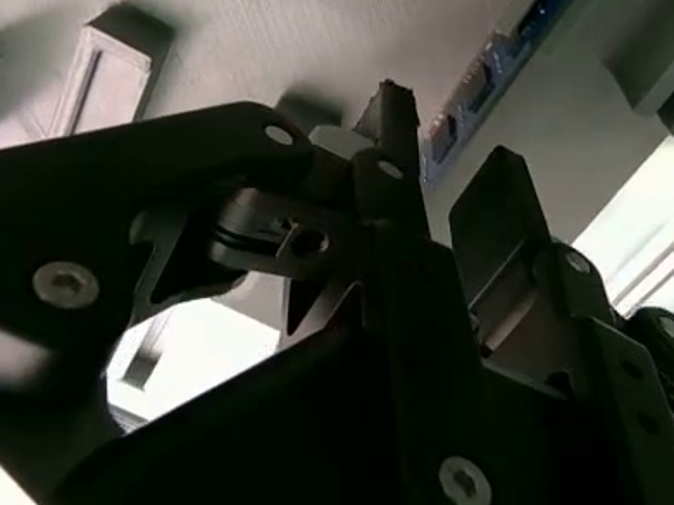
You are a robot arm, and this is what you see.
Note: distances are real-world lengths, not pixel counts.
- point x=156, y=459 → point x=345, y=152 length: 8.3cm
- point x=345, y=152 or point x=609, y=126 in front: Point x=345, y=152
- distance camera to point x=650, y=388: 9.2cm
- point x=514, y=145 camera depth: 17.4cm
- estimated 3D distance, point x=650, y=388 to point x=130, y=118: 13.6cm
- point x=521, y=454 distance from lens: 8.3cm
- closest between point x=156, y=459 and point x=130, y=118: Point x=156, y=459
